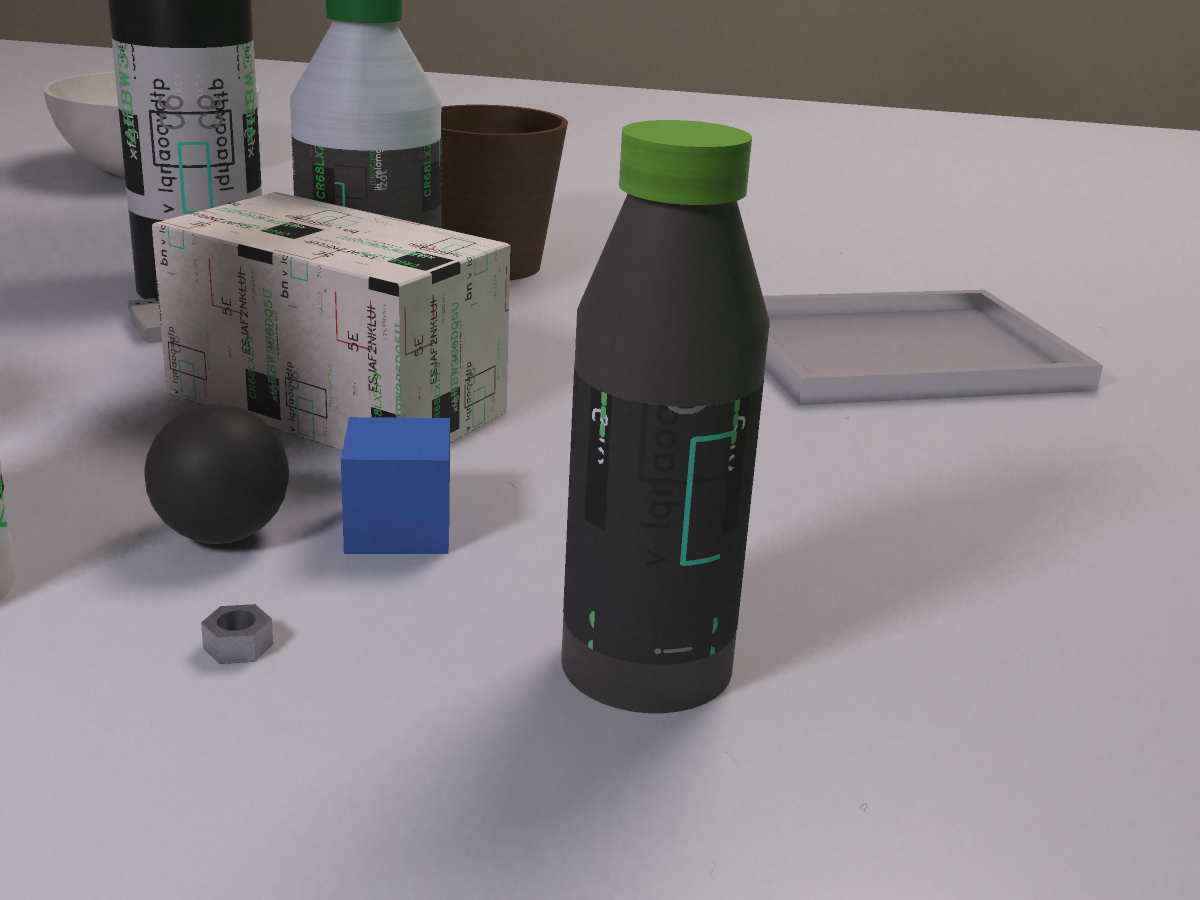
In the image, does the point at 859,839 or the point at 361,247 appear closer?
the point at 859,839

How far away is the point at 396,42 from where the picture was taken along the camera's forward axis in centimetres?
53.9

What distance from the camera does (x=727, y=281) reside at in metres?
0.311

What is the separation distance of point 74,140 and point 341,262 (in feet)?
1.370

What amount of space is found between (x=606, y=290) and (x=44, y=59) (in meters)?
1.057

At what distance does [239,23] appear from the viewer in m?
0.586

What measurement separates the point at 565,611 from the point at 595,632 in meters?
0.015

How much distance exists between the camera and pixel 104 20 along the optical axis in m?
2.879

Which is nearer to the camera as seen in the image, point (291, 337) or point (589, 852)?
point (589, 852)

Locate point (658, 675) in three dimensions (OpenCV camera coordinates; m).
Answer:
(0.015, 0.058, 0.346)

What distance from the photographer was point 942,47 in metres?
2.682

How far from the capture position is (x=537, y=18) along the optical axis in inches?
108.69

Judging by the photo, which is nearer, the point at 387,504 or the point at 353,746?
the point at 353,746

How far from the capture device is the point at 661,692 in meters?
0.348

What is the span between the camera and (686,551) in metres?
0.331

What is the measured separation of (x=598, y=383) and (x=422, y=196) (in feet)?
0.855

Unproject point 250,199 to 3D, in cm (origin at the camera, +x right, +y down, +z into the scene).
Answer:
(-13.8, -9.9, 53.5)
